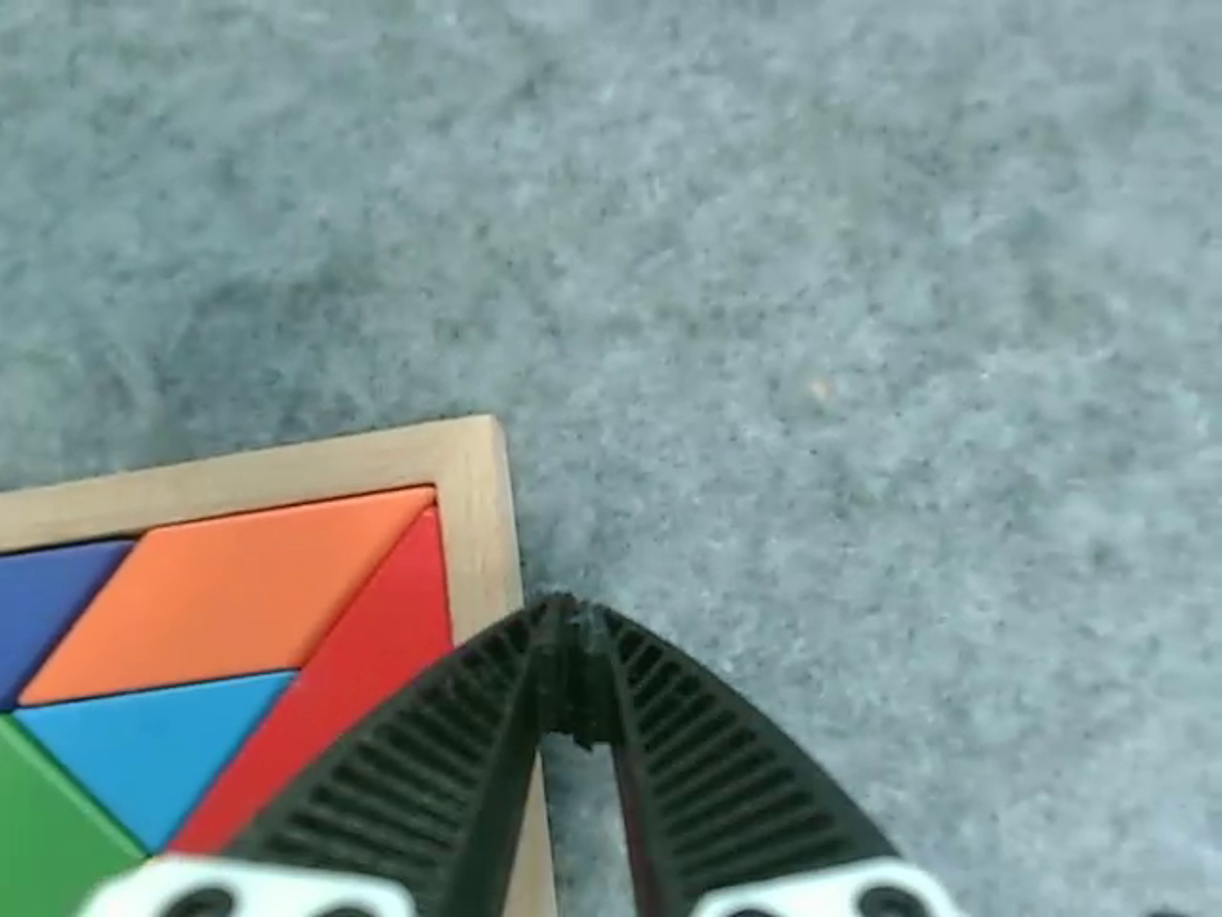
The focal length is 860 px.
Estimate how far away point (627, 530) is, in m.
0.138
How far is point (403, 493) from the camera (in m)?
0.134
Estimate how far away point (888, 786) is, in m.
0.129
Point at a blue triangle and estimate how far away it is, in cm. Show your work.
Pixel: (146, 749)
Edge pixels: (153, 689), (173, 829)
Size in the image = sqrt((173 - 153)^2 + (829 - 689)^2) = 141 px
Physical size ≈ 2.1 cm
Depth = focal length * physical size / size in the image = 860 * 2.1 / 141 = 12.8 cm
